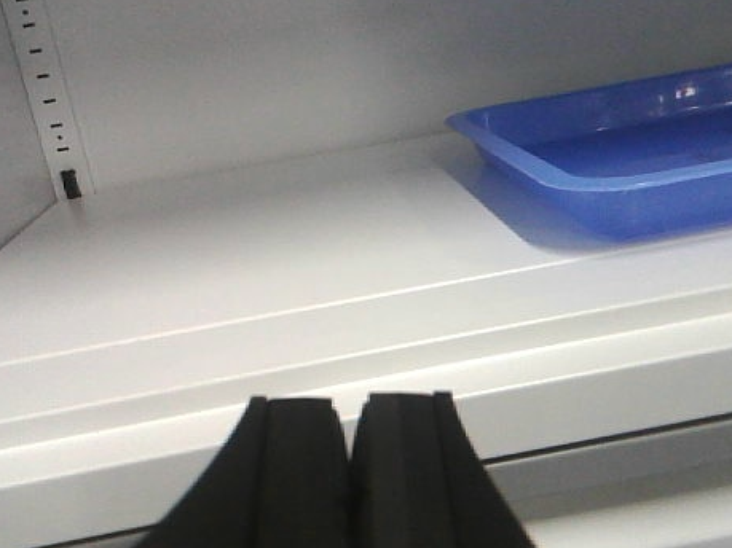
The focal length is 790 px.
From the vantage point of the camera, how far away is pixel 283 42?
25.07 inches

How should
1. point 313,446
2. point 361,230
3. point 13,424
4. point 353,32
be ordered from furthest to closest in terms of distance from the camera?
point 353,32 → point 361,230 → point 13,424 → point 313,446

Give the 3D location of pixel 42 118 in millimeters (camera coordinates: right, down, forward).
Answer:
(-259, -124, 626)

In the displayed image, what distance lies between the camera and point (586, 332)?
0.276 m

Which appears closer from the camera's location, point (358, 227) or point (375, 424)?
point (375, 424)

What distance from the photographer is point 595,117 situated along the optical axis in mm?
551

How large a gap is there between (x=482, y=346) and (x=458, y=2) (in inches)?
17.64

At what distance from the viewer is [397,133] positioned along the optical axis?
67.0cm

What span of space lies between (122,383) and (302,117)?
0.409 meters

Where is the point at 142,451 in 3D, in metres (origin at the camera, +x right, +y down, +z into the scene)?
(-0.070, 0.056, 0.250)

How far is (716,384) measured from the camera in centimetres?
25.9

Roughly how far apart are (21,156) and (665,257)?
1.527ft

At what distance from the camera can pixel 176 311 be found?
348 millimetres

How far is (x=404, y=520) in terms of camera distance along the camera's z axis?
8.5 centimetres

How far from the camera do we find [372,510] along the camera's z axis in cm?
8.5

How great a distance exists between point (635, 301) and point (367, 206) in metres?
0.212

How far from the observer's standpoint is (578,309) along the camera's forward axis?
285 millimetres

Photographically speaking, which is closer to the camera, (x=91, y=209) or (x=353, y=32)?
(x=91, y=209)

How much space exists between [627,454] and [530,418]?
0.123 ft

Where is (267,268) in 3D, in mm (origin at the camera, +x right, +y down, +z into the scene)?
(-48, -3, 387)

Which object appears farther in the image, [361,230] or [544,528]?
[361,230]

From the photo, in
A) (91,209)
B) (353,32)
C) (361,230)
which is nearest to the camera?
(361,230)

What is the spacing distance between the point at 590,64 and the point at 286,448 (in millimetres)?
641
